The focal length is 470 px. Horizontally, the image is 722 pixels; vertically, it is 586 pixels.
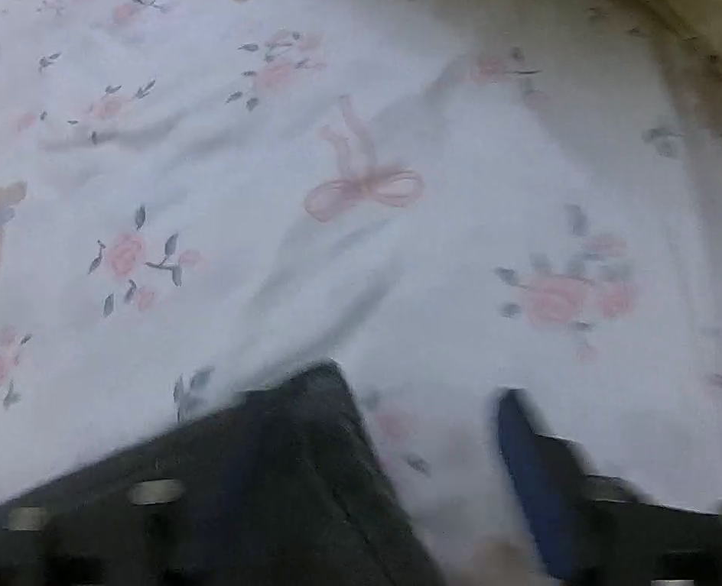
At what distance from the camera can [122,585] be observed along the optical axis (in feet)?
0.18

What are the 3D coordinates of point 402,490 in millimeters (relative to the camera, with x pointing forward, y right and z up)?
(153, 14, -69)

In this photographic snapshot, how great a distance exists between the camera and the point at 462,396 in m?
0.16

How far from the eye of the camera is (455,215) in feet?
0.60

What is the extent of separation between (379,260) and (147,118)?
0.514 ft

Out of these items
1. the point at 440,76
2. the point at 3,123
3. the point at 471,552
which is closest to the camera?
the point at 471,552

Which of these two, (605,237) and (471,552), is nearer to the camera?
(471,552)

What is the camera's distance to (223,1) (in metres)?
0.25

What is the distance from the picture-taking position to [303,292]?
0.18 meters

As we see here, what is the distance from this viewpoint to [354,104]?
0.21 m

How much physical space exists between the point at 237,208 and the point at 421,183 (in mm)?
80

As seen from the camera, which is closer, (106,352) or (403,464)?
(403,464)

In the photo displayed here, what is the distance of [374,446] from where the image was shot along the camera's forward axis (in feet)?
0.52

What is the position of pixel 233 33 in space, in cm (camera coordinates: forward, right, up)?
(23.8, -7.6, 15.0)

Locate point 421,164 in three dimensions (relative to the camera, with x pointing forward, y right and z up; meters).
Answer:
(0.193, 0.025, 0.054)

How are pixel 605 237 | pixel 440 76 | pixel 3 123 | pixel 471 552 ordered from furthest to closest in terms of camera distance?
pixel 3 123, pixel 440 76, pixel 605 237, pixel 471 552

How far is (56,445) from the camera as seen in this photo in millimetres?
175

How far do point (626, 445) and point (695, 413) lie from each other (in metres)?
0.03

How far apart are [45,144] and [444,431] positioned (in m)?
0.28

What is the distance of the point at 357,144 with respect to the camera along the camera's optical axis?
0.20m

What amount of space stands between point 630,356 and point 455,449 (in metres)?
0.07

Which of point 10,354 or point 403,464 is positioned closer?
point 403,464

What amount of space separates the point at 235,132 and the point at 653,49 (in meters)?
0.23
